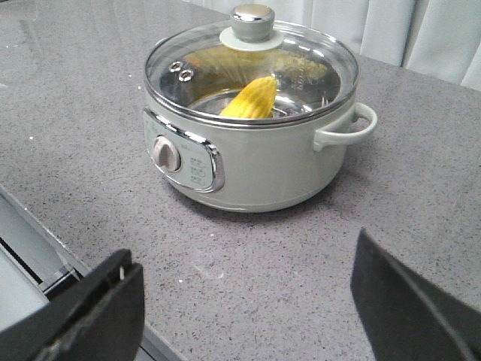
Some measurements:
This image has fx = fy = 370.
Am I to the right of the yellow corn at pixel <252, 103>, meaning I should slide left? Return a boolean.
false
Side offset from my fingertips to the chrome knob at pixel <166, 156>? A rough figure will do. Tell me briefly.
Looks like 8 cm to the left.
I need the approach-axis distance from the fingertips to the yellow corn at pixel <252, 103>. A rough figure will do. Tell me briefly.
35 cm forward.
